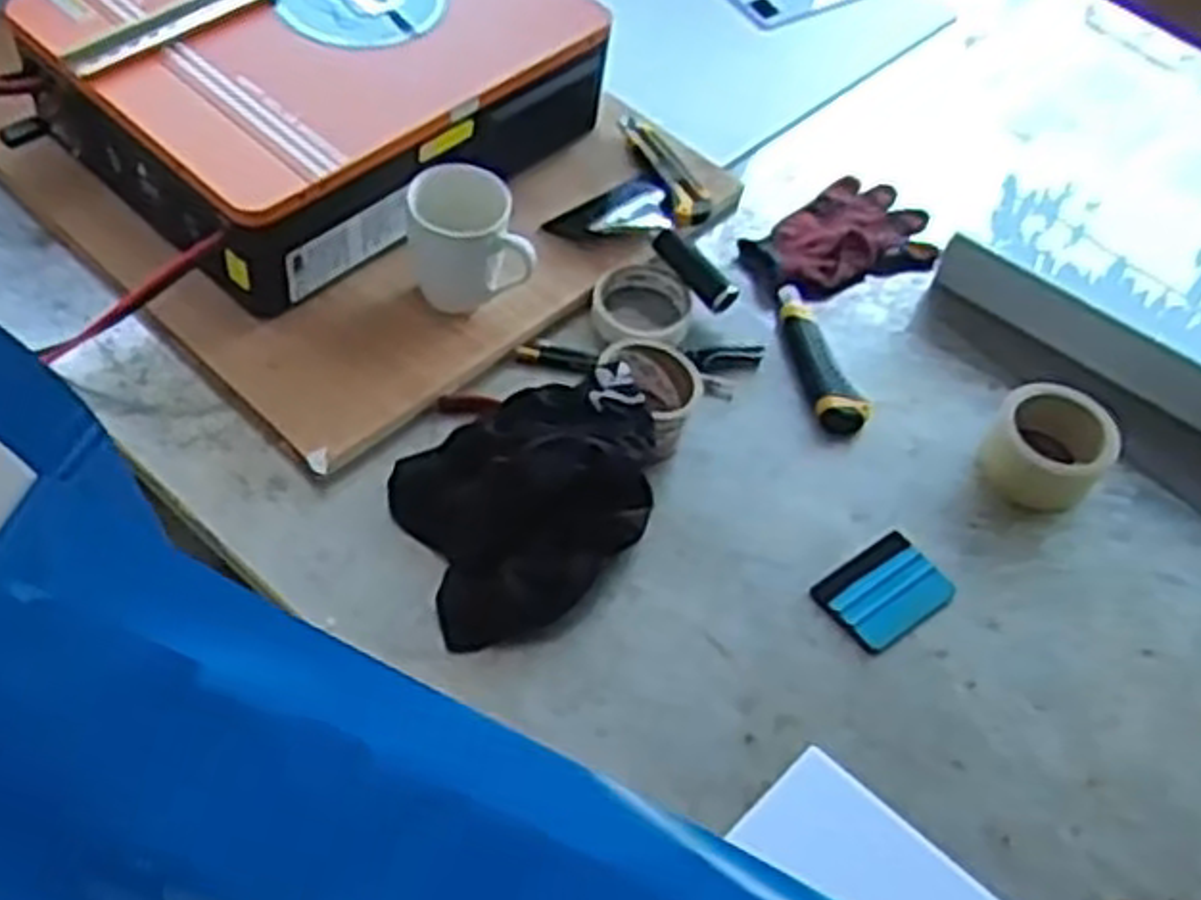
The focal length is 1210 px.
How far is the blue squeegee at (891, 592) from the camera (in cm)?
94.8
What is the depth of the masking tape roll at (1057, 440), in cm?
101.1
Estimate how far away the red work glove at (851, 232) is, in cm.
114.1
